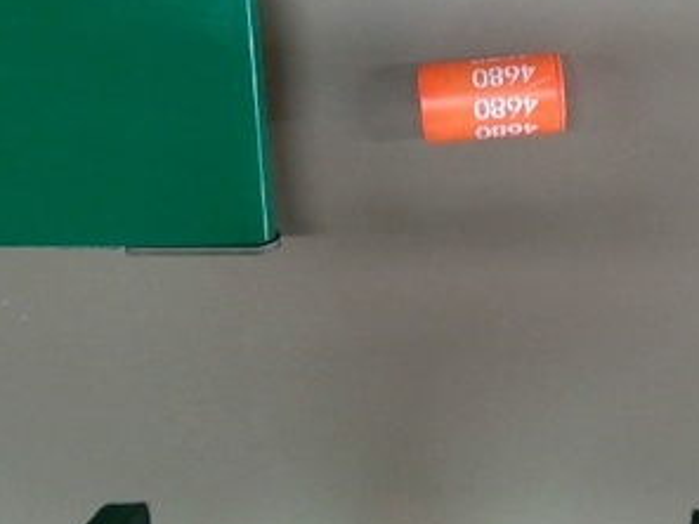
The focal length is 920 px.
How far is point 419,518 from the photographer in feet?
2.192

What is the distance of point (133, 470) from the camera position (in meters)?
0.675

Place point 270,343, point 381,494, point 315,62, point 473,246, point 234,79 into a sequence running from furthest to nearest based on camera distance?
point 381,494 > point 270,343 > point 473,246 > point 315,62 > point 234,79

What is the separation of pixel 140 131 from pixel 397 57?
149 mm

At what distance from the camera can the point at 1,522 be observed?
2.316 feet

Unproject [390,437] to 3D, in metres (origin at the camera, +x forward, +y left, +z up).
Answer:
(0.640, -0.030, -0.120)

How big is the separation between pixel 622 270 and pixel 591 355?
0.212 ft

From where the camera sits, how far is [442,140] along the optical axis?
0.518 metres

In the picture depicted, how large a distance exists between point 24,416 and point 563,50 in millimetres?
435

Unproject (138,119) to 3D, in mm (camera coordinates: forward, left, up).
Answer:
(493, 108, 75)

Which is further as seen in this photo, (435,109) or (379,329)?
(379,329)

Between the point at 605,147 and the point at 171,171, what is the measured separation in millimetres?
251

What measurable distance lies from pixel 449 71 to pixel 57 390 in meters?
0.345

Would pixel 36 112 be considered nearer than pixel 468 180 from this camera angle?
Yes

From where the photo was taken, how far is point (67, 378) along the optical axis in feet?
2.124

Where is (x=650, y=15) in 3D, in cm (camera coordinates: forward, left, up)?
(50.0, -17.2, 14.2)

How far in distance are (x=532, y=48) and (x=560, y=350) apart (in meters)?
0.203

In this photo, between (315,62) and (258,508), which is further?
(258,508)

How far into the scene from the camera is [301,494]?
2.194 feet

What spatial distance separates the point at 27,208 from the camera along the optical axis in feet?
1.699

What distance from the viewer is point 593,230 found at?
1.836 ft

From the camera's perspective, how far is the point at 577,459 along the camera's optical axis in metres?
0.633

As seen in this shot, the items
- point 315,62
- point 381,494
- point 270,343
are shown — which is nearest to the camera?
point 315,62
